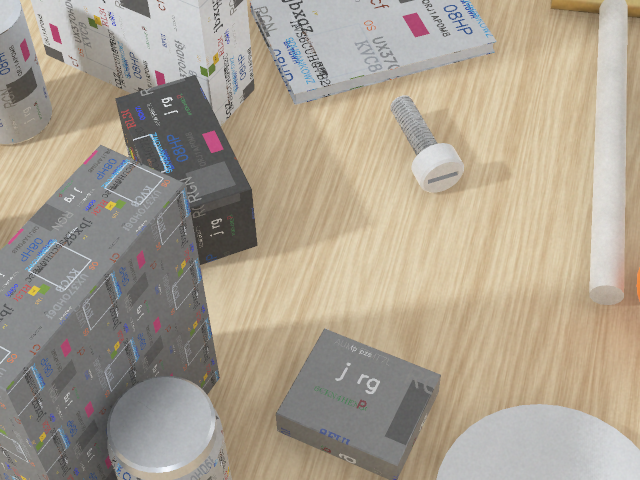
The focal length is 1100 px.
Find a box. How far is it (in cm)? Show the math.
Position in the image: (358, 404)
Endpoints: (297, 376), (420, 429)
Apparent size = √((420 − 297)² + (429 − 376)²) = 134 px
True size ≈ 9.0 cm
Depth = focal length × true size ÷ apparent size = 1100 × 9.0 ÷ 134 = 73.9 cm
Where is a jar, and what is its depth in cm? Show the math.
Position in the image: (166, 433)
Endpoints: (107, 428), (222, 428)
Apparent size = 222 − 107 = 115 px
True size ≈ 6.6 cm
Depth = focal length × true size ÷ apparent size = 1100 × 6.6 ÷ 115 = 63.1 cm
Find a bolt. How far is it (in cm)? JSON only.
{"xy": [430, 156], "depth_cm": 85.3}
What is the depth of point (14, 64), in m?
0.854
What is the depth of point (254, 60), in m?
0.974
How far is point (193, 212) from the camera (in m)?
0.787
